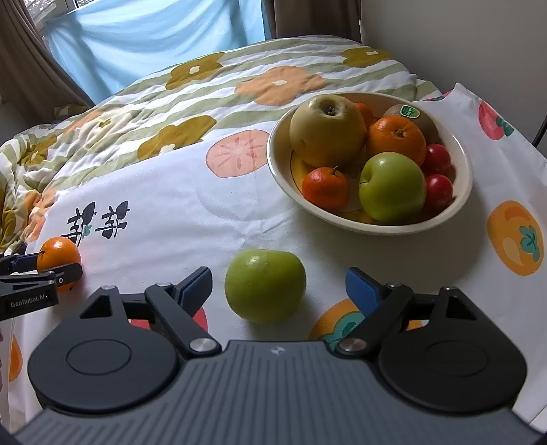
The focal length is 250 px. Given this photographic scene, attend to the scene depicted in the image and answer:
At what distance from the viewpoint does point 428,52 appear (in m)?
0.75

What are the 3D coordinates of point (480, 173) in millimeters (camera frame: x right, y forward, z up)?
(234, 222, 43)

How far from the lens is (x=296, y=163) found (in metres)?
0.25

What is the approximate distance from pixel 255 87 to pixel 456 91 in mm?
632

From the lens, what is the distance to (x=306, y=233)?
214 mm

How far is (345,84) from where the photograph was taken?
72.3 centimetres

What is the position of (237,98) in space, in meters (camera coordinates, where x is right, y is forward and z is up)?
(-0.122, 0.739, 0.355)

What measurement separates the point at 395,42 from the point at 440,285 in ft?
4.00

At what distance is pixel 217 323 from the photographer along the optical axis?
178 mm

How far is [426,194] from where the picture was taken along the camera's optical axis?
182 millimetres

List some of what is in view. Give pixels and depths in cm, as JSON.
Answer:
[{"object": "cream bowl", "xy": [458, 205], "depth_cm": 16.5}, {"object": "green apple", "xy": [265, 286], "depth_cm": 14.1}]

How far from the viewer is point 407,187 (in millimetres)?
169

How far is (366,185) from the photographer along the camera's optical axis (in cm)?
18.4

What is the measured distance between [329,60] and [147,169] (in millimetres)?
845

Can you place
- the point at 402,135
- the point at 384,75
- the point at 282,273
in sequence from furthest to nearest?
1. the point at 384,75
2. the point at 402,135
3. the point at 282,273

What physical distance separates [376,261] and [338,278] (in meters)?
0.03

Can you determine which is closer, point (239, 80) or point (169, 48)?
point (239, 80)

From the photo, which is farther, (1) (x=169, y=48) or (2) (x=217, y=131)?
(1) (x=169, y=48)
